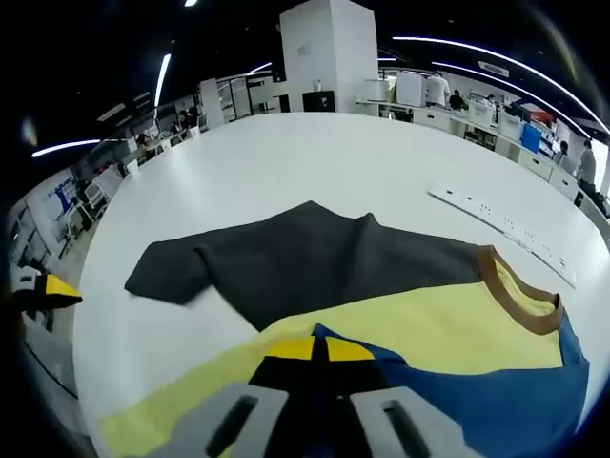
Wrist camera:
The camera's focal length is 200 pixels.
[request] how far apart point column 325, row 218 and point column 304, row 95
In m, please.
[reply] Around 2.60 m
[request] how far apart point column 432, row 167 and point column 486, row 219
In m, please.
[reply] Around 0.17 m
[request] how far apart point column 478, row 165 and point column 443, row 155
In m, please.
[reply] Around 0.10 m
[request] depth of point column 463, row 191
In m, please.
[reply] Around 0.25 m
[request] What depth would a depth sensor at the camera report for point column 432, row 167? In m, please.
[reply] Around 0.32 m
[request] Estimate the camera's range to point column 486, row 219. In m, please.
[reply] Around 0.20 m
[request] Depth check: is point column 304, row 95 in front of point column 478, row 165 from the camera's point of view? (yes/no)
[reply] No
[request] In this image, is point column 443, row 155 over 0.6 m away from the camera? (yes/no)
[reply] No
